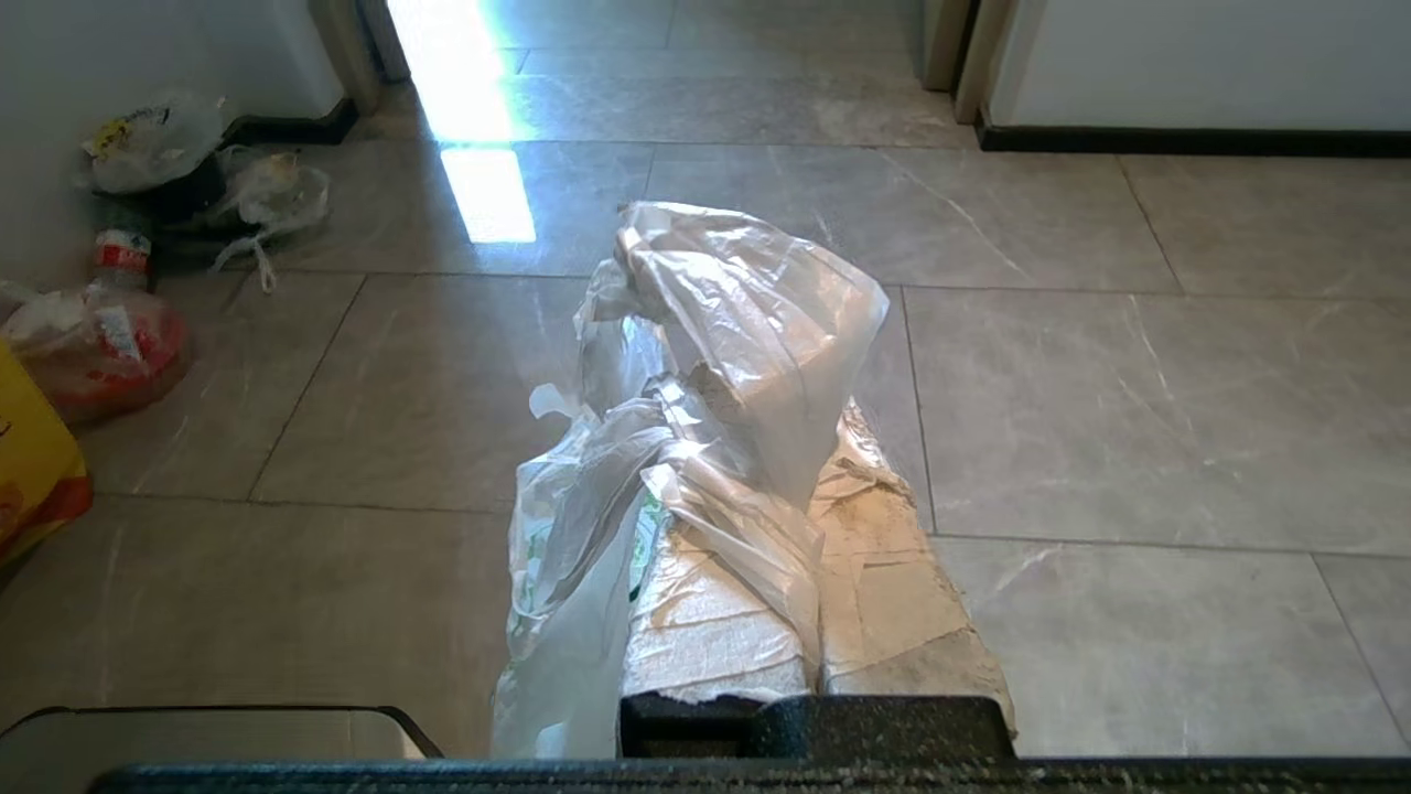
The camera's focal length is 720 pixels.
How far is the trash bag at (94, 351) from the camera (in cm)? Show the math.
Real size ≈ 17.1 cm
Edges: (94, 418), (96, 285)
Size in pixels = √((96 - 94)² + (418 - 285)²) = 133 px
Distance = focal length · real size / size in pixels = 720 · 17.1 / 133 = 92.6 cm
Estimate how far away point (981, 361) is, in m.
0.96
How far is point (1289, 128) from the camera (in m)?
1.22
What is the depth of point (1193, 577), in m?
0.76
